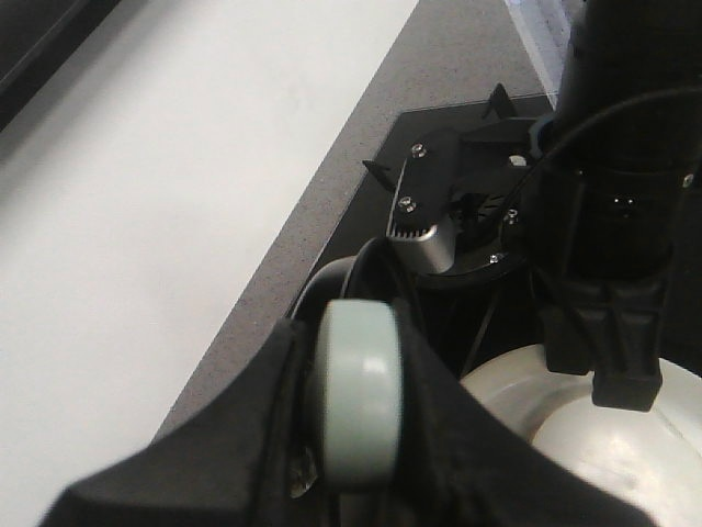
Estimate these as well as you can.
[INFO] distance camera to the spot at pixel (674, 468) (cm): 29.0
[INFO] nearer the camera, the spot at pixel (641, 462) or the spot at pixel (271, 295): spot at pixel (641, 462)
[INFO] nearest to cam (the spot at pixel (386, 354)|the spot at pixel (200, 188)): spot at pixel (386, 354)
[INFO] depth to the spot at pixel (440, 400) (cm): 8.6
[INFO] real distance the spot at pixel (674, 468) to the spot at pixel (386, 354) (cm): 27.5
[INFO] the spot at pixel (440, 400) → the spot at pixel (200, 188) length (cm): 55.2
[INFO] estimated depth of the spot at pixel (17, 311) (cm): 47.9
